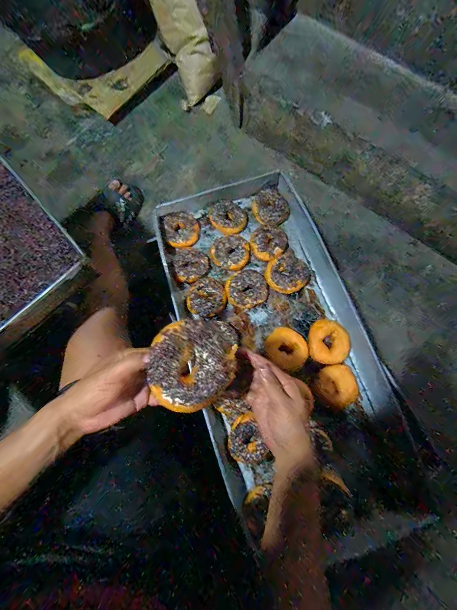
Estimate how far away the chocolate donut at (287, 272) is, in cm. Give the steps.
Edges: (269, 286), (305, 262)
Real size: about 10.9 cm
Size in pixels = sqrt((305 - 269)^2 + (286 - 262)^2) = 43 px
Focal length: about 280 px
Depth = focal length * real size / size in pixels = 280 * 10.9 / 43 = 71.0 cm
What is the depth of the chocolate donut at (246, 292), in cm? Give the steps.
Edges: (224, 289), (268, 289)
Real size: about 10.9 cm
Size in pixels = 268 - 224 = 44 px
Depth = focal length * real size / size in pixels = 280 * 10.9 / 44 = 69.4 cm
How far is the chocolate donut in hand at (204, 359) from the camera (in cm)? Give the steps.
Edges: (190, 318), (190, 413)
Real size: about 11.3 cm
Size in pixels = 413 - 318 = 95 px
Depth = focal length * real size / size in pixels = 280 * 11.3 / 95 = 33.3 cm
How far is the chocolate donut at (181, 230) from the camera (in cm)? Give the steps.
Edges: (163, 229), (200, 229)
Real size: about 9.6 cm
Size in pixels = 200 - 163 = 37 px
Depth = focal length * real size / size in pixels = 280 * 9.6 / 37 = 72.6 cm
